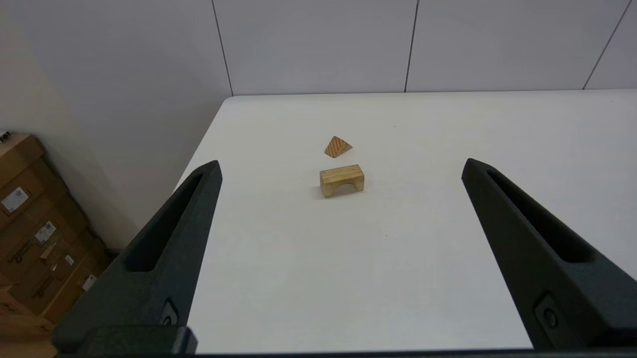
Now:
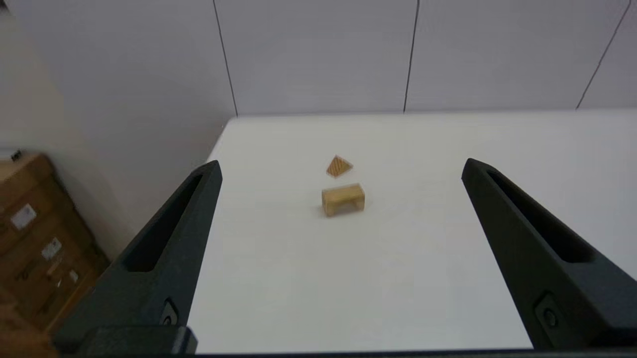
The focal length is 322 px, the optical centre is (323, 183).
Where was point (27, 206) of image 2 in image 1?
[18, 188]
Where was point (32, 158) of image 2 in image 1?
[21, 140]
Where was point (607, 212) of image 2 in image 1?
[611, 194]
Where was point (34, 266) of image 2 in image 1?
[28, 250]
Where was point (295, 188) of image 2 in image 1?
[292, 169]
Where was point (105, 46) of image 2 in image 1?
[93, 21]
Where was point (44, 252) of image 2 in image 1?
[37, 236]
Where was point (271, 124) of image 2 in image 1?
[268, 105]
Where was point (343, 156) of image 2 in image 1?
[341, 137]
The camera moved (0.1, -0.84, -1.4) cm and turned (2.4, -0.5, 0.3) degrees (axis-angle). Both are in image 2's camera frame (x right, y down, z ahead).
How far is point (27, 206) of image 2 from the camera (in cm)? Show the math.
Match in image 1: (18, 188)
Lens distortion: small
Without the rotation = (18, 188) rotated by (-2.4, 0.5, -0.3) degrees = (23, 203)
Shift in x = 23 - 27 = -4 px, too small to triangulate
Depth by eye ≈ 87.7 cm
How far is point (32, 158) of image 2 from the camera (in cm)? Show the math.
Match in image 1: (21, 140)
Lens distortion: small
Without the rotation = (21, 140) rotated by (-2.4, 0.5, -0.3) degrees = (27, 156)
Shift in x = 27 - 32 = -5 px, too small to triangulate
Depth by eye ≈ 89.3 cm
